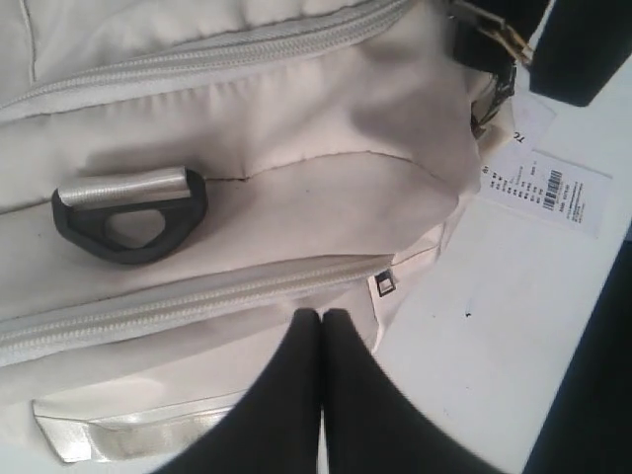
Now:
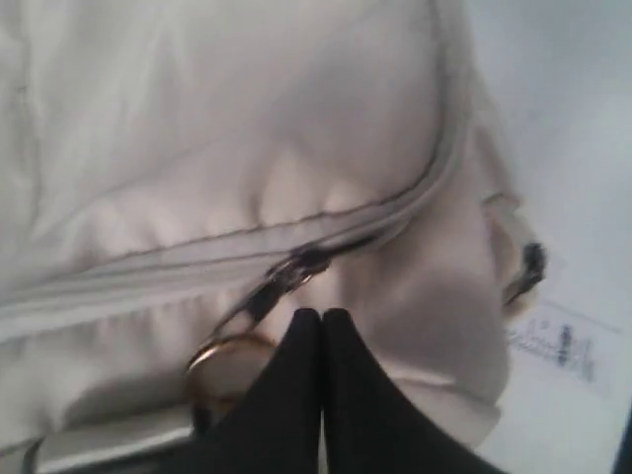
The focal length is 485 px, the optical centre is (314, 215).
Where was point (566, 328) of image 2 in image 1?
[554, 173]
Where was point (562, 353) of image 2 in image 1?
[550, 196]
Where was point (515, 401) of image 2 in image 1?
[499, 240]
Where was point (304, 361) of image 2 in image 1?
on the gripper
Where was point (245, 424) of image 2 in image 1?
on the gripper
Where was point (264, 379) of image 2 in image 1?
on the gripper
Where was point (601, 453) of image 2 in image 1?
[582, 285]
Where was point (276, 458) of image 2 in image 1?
on the gripper
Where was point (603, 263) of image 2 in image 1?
[599, 109]
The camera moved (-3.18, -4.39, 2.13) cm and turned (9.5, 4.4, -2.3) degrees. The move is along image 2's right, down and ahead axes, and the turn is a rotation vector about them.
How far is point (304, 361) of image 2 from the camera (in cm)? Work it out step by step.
Match in image 1: it moves with the camera, so can't triangulate
Estimated depth ≈ 9.0 cm
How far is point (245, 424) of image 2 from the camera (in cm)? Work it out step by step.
Match in image 1: it moves with the camera, so can't triangulate
Estimated depth ≈ 7.1 cm
